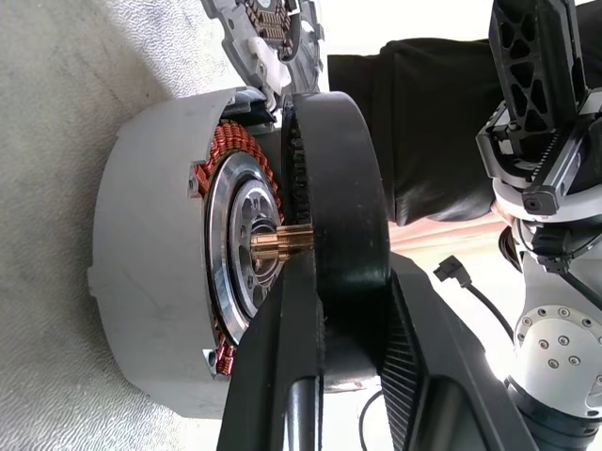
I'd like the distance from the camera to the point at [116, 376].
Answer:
3.6 in
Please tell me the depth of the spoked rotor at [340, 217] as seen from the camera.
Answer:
2.9 in
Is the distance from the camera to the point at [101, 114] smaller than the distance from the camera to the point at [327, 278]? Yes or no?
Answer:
No
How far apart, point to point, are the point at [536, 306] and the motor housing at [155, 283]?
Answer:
8.8 in
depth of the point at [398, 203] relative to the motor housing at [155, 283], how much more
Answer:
25.5 in
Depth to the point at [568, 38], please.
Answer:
5.3 in
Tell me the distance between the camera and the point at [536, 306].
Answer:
8.6 in
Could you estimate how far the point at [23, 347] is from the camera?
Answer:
2.7 in
